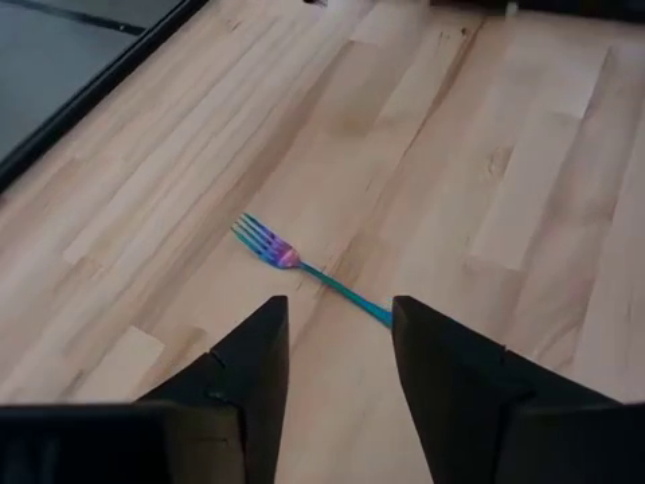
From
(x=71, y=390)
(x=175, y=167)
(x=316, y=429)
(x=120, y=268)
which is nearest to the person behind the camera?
(x=316, y=429)

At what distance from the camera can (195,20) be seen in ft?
2.037

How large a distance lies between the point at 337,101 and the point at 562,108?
0.756ft

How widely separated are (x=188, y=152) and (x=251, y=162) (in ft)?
0.251

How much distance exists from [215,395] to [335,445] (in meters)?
0.269

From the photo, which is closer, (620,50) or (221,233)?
(221,233)

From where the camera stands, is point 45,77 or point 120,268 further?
point 45,77

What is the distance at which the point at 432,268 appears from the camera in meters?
0.365

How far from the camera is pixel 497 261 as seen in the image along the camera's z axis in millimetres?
363

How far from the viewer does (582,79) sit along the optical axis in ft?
1.534

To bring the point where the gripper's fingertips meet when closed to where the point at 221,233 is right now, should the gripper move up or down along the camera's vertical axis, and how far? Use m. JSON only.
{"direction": "up", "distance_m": 0.028}

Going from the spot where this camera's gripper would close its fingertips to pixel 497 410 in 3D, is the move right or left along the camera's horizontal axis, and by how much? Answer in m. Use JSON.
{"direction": "right", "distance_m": 0.019}

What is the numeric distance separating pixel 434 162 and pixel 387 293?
5.91 inches

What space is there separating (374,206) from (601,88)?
27.6 centimetres

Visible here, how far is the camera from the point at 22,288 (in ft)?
1.307

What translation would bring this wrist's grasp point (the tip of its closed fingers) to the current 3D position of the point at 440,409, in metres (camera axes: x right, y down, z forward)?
(0.016, 0.011, -0.029)

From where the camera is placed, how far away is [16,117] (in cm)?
196.6

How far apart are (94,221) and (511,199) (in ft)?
1.323

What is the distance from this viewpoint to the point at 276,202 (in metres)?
0.421

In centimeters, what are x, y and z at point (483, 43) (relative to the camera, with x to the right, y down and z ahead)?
(18.7, -23.2, 51.7)

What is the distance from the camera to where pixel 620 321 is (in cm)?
32.6

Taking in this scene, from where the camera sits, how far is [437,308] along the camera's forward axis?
0.346 meters

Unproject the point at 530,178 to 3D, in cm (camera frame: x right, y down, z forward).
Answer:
(19.0, -5.9, 40.6)

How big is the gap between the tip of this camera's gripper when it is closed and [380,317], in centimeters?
24.0

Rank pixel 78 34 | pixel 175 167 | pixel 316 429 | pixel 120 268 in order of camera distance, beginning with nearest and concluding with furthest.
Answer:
pixel 316 429
pixel 120 268
pixel 175 167
pixel 78 34

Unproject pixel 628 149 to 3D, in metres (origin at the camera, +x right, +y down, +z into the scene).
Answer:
(0.282, -0.085, 0.412)

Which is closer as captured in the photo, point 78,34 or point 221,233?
point 221,233
